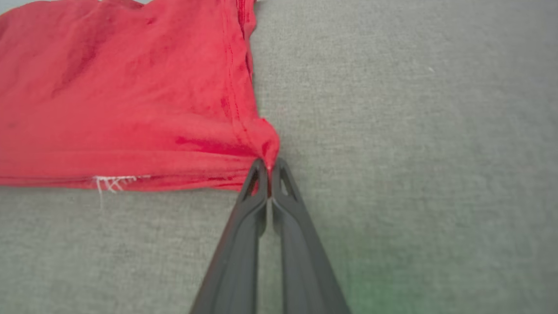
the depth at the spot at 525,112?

About 0.129 meters.

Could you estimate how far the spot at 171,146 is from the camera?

I'd say 0.135 meters.

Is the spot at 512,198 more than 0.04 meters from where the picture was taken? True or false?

true

